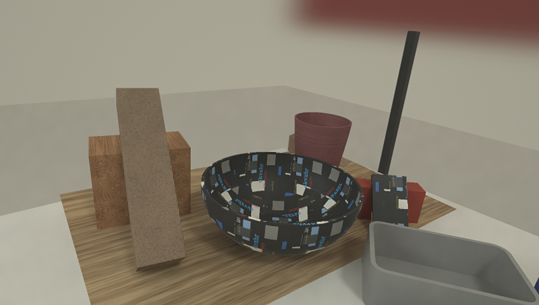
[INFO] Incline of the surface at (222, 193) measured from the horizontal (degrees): 55°
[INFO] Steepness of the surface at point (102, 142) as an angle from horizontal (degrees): 0°
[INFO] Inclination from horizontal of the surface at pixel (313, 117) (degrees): 85°
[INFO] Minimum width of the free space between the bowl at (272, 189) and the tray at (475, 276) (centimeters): 1.7 cm
